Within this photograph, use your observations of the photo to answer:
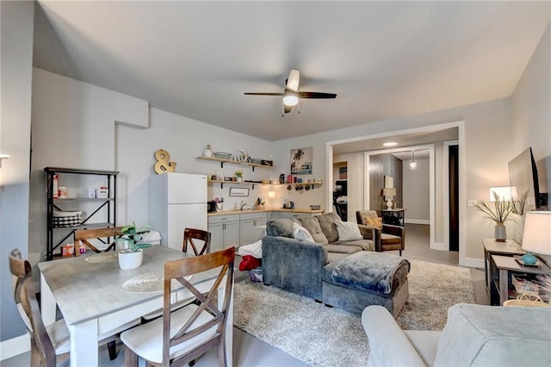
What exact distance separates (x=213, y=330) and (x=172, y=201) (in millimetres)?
2897

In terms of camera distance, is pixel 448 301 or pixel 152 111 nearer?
pixel 448 301

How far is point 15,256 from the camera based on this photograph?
1.23 metres

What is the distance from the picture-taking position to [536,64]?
2.51 meters

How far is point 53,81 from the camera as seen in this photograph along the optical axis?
3148mm

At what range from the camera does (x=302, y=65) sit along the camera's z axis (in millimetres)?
2814

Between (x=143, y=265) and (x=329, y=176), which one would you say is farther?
(x=329, y=176)

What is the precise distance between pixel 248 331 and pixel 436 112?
186 inches

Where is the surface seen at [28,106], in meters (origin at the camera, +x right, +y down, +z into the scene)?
(-2.20, -0.69, 2.11)

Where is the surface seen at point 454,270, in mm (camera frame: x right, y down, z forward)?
(2822, 1381, 3748)

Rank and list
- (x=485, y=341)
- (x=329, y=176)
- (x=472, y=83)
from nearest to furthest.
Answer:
(x=485, y=341) < (x=472, y=83) < (x=329, y=176)

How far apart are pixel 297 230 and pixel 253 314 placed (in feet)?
3.46

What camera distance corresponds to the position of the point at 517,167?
294cm

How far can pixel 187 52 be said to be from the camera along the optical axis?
262 centimetres

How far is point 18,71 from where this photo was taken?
2.04m

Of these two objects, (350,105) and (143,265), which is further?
(350,105)

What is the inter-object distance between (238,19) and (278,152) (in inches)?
187

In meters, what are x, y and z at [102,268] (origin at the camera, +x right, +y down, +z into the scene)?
(-1.24, 0.61, 1.70)

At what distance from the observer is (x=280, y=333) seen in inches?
82.4

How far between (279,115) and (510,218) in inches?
161

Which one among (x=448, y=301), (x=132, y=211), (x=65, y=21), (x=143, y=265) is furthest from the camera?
(x=132, y=211)

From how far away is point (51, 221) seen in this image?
2.93 m

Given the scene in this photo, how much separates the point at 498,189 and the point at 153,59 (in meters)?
4.95
